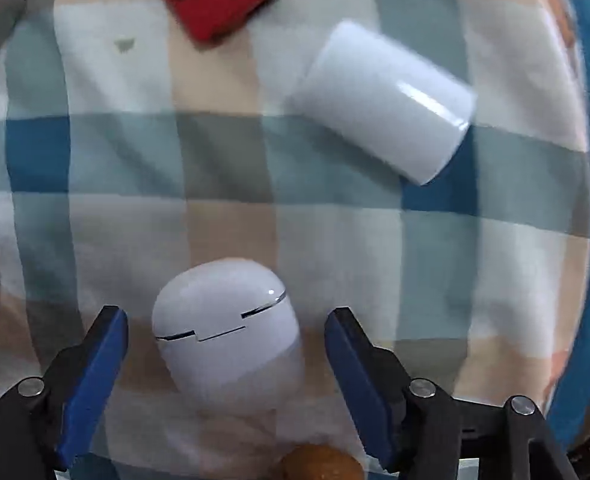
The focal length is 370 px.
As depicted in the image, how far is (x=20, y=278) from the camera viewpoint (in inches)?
4.35

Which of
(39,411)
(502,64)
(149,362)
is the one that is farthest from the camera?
(149,362)

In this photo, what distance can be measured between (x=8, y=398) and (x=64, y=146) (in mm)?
83

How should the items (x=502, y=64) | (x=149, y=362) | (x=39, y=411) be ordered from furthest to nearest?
(x=149, y=362) → (x=502, y=64) → (x=39, y=411)

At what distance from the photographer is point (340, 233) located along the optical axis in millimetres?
113

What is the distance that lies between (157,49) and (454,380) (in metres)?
0.154

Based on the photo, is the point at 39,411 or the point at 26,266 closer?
the point at 39,411

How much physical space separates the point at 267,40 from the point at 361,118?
39 millimetres

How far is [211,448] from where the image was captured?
0.125 metres

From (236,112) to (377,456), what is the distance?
0.100m

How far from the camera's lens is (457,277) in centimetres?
11.5

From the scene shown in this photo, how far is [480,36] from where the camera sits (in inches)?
3.70

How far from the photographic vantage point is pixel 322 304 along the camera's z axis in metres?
0.117

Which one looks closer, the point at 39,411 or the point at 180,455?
the point at 39,411

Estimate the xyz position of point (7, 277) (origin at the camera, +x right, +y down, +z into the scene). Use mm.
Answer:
(-108, 17, 110)

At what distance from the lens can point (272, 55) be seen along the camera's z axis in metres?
0.102

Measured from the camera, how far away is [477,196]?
108 mm

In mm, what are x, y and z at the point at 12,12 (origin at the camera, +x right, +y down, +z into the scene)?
(-103, -87, 90)

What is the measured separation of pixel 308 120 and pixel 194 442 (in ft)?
0.401

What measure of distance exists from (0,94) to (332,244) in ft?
0.430

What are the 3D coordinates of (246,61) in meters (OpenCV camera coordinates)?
(-0.013, -0.054, 0.102)

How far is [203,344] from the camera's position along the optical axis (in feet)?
0.345

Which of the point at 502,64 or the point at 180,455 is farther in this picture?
the point at 180,455
